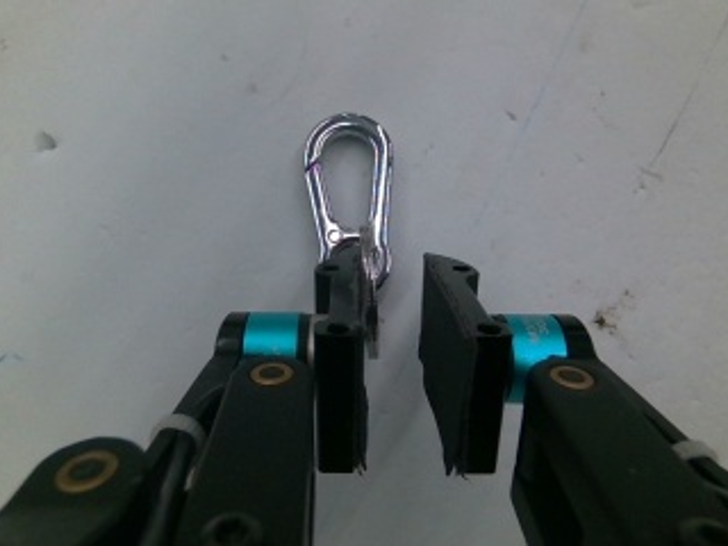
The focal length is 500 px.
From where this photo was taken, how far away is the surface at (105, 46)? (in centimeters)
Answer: About 13.3cm from the camera.
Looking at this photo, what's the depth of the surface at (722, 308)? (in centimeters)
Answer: Estimated at 12.6cm.
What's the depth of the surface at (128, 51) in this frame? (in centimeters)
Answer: 13.3cm.
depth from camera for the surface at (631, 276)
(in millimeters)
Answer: Roughly 127mm.
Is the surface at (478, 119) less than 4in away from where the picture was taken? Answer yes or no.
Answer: no
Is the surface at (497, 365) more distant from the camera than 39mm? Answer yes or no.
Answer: yes
